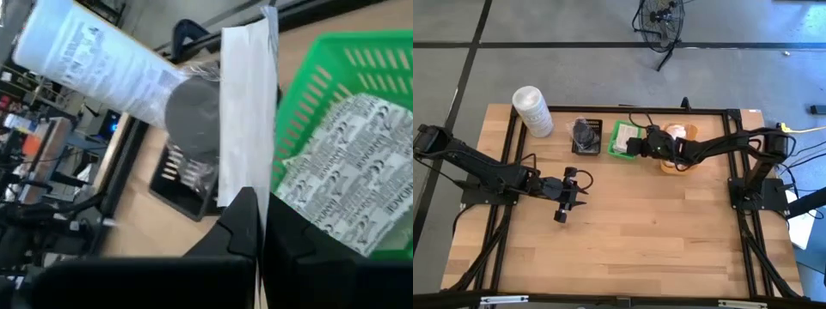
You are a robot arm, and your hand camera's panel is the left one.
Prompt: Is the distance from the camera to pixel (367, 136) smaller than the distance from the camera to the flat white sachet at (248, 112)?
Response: nope

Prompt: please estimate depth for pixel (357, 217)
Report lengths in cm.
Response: 14.7 cm

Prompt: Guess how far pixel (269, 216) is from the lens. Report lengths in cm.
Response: 8.0 cm

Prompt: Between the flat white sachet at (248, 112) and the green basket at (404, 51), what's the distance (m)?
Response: 0.112 m

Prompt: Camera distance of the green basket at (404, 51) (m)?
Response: 0.148 m

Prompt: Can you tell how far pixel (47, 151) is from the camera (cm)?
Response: 164.5 cm

